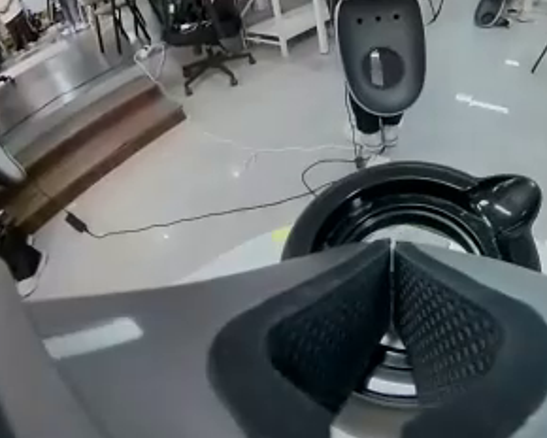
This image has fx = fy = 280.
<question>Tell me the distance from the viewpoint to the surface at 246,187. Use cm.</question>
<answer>Depth: 151.1 cm.</answer>
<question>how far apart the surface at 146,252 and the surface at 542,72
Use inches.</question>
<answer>Around 108.1 in, point to point.</answer>
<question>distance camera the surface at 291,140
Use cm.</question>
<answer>About 162.2 cm.</answer>
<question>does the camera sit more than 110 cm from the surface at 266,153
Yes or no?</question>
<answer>Yes</answer>
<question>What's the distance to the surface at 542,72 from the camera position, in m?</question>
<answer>The camera is 1.248 m from the surface at 542,72.</answer>
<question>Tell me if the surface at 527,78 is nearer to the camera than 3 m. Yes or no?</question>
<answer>Yes</answer>
